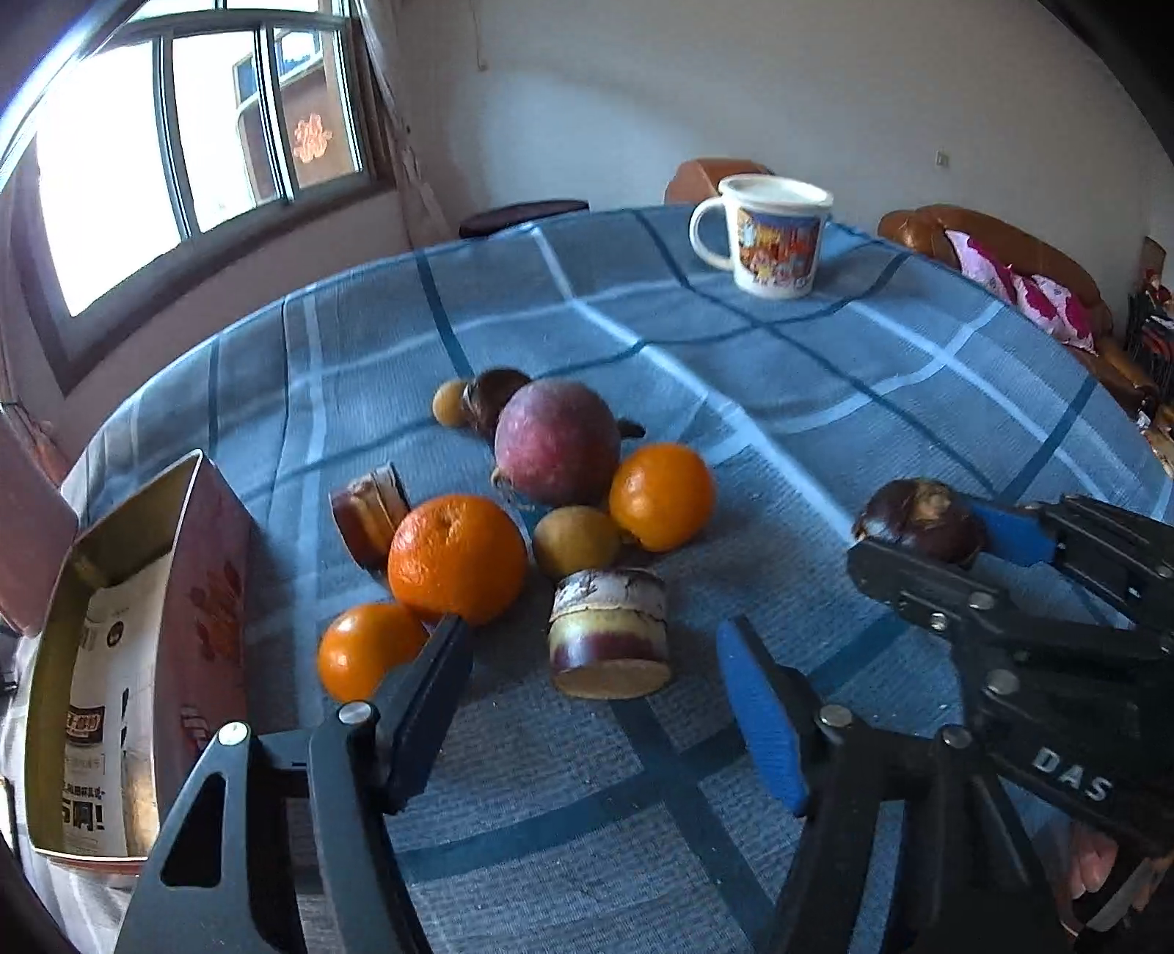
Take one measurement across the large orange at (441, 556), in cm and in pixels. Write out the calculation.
True size ≈ 4.5 cm
Opposite edges: (390, 551), (528, 565)
Size in the image = √((528 - 390)² + (565 - 551)²) = 139 px
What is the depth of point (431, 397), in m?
0.258
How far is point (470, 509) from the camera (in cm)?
14.2
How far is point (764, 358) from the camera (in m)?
0.261
